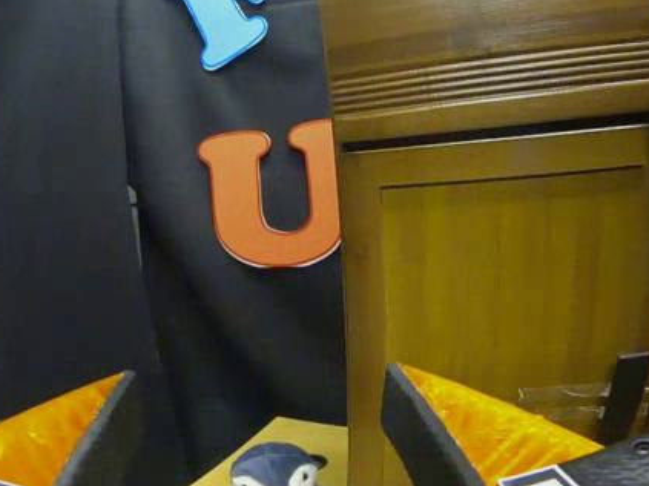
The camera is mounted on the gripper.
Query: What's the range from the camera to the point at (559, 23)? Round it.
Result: ~28 centimeters.
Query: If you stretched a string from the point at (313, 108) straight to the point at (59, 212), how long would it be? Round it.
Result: ~49 centimeters.
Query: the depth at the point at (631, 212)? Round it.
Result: ~30 centimeters.
